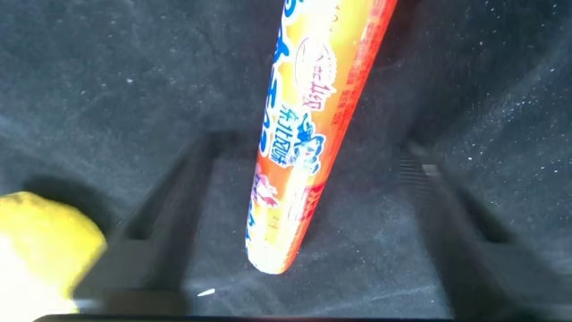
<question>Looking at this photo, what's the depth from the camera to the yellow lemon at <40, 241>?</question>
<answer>5.5 inches</answer>
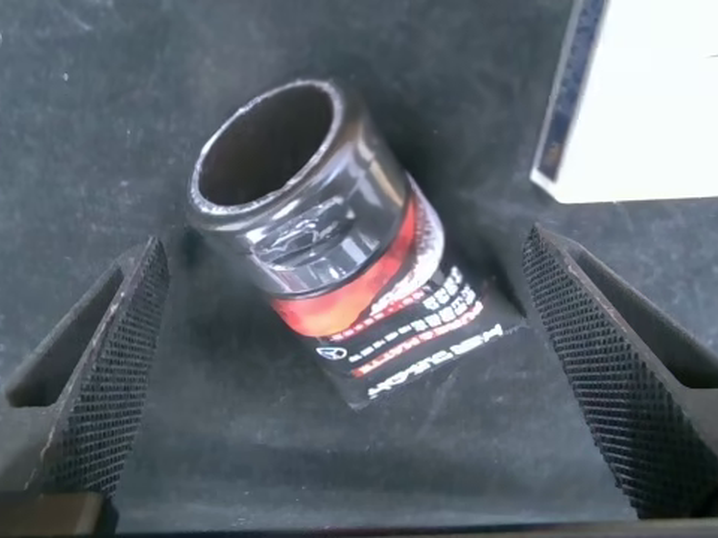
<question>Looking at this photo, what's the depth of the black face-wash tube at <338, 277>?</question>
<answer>4.2 inches</answer>
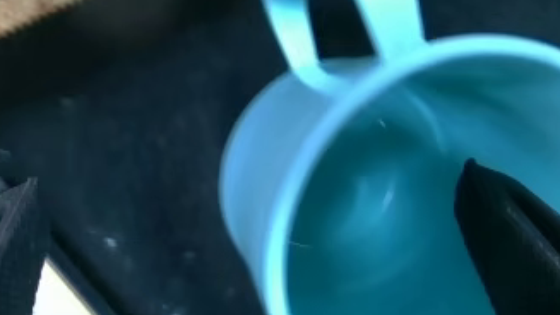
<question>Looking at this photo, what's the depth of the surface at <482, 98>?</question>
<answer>5.6 inches</answer>
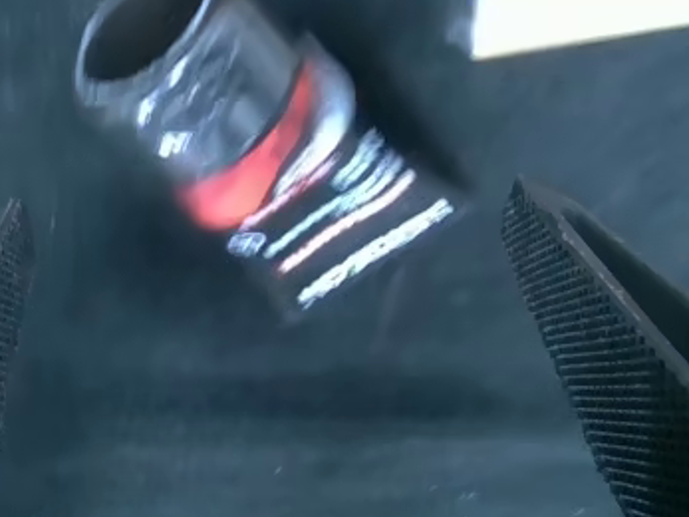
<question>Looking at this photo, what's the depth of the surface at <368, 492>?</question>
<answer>12.4 inches</answer>
